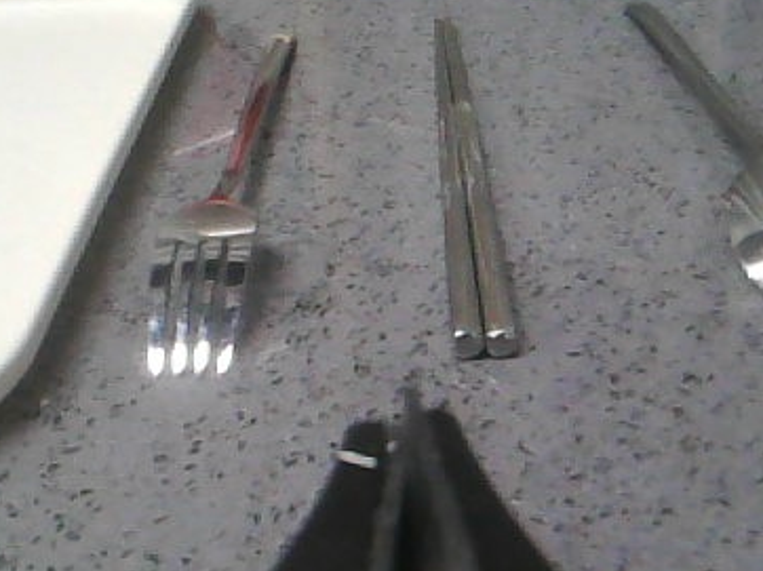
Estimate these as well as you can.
Seen through the front of a slide of this image, which side holds the fork seen at column 222, row 205, right or left?
Answer: left
If this photo were printed across a two-page spread, which page would the fork seen at column 222, row 205 be on, right or left?
Answer: left
